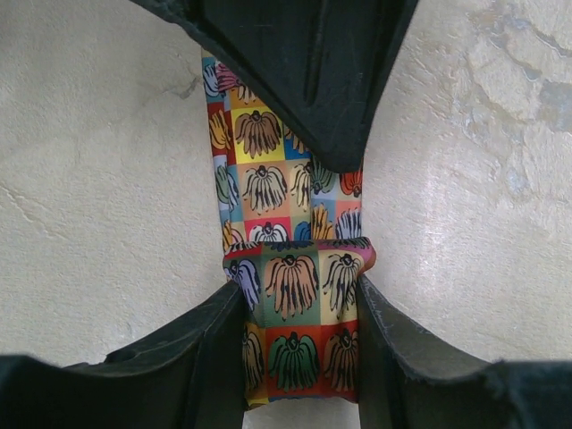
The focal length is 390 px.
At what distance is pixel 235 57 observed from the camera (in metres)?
0.117

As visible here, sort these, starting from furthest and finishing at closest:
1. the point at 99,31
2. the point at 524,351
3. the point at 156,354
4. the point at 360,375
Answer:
the point at 99,31 → the point at 524,351 → the point at 360,375 → the point at 156,354

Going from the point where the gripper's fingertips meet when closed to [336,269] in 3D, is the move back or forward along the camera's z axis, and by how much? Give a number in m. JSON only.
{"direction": "back", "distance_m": 0.028}

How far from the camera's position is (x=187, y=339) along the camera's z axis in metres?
0.085

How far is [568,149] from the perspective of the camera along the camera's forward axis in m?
0.169

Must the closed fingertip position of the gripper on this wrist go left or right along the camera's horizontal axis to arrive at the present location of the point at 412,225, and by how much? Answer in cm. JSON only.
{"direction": "right", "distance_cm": 4.9}

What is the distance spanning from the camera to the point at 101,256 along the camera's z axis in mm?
167

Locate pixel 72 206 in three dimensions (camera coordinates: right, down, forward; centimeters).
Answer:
(-8.9, -0.4, 17.0)

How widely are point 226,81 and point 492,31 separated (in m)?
0.129

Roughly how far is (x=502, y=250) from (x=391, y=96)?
0.086 meters

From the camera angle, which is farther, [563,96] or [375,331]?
[563,96]

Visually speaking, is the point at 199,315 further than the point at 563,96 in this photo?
No

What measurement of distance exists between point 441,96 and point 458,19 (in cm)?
4.1

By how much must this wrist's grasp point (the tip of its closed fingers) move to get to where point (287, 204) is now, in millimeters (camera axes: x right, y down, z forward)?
(-6, -29, 13)

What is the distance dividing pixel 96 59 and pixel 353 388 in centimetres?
17.2

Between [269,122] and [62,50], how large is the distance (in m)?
0.099

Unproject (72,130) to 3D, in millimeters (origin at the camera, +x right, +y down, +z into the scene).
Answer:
(-91, -36, 174)

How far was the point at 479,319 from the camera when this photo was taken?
161mm

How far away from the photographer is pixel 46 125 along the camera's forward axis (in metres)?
0.174

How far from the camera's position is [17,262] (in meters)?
0.167

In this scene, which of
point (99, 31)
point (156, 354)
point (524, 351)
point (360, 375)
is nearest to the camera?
point (156, 354)

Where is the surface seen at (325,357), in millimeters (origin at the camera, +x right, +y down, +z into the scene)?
(12, 44, 117)

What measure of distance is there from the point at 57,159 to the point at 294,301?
123 millimetres

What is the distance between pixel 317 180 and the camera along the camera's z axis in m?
0.164

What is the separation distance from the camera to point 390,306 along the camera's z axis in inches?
4.08

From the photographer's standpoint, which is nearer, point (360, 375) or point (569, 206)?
point (360, 375)

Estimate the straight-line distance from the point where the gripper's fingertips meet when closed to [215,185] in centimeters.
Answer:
5.7
